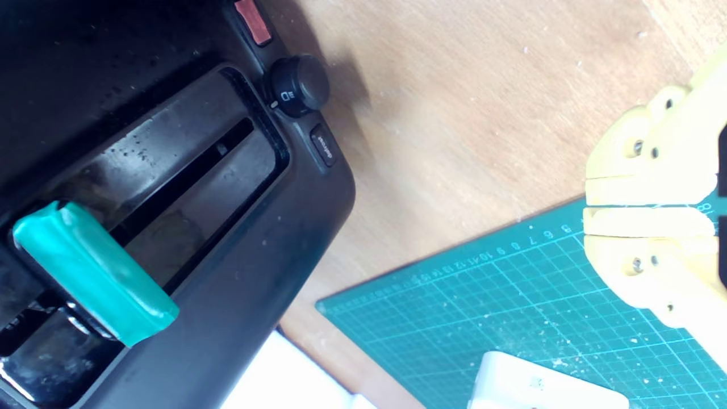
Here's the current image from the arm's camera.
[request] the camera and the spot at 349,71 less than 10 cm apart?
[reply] Nope.
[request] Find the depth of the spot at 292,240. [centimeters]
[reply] 26.7 cm.
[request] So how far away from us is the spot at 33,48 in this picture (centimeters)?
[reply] 16.4 cm.
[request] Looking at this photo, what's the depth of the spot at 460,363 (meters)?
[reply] 0.484 m.
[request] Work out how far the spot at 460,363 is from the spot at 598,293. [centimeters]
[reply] 19.8 cm.
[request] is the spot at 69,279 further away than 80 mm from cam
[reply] Yep.
